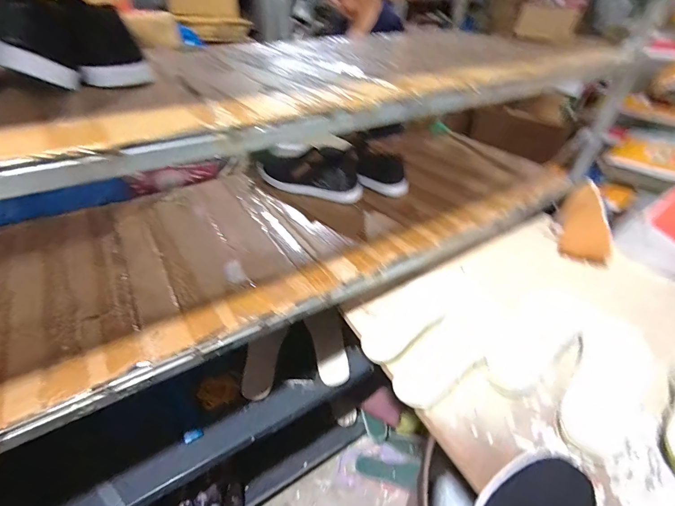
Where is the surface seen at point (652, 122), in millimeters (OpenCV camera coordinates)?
(1120, -466, 1233)

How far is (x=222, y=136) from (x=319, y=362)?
566 millimetres

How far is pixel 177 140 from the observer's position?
31.0 centimetres

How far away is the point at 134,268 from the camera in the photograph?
57.9 centimetres

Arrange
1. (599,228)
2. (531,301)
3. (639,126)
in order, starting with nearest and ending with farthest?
(531,301) → (599,228) → (639,126)

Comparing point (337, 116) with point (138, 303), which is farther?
point (138, 303)

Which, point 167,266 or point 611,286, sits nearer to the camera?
point 167,266

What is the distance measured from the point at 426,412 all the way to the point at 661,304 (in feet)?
1.609

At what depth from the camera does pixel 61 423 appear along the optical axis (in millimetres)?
403

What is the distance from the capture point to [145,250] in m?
0.621

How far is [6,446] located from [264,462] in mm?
563

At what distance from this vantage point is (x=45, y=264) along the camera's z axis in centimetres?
59.3

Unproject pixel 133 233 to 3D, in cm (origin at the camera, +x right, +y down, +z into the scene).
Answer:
(-38.5, -3.8, 65.3)

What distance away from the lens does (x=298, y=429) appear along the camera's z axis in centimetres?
88.2

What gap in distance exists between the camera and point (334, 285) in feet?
1.872

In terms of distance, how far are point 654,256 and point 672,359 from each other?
252 mm

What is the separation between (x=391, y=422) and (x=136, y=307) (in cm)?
76.4

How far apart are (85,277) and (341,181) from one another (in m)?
0.509

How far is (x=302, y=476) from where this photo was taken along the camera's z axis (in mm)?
943

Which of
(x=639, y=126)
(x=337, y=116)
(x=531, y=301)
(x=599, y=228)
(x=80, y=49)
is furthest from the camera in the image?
(x=639, y=126)

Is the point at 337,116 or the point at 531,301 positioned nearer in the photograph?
the point at 337,116

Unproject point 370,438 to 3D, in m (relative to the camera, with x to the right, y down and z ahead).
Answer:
(0.096, 0.537, 1.005)

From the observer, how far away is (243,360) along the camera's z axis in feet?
2.422
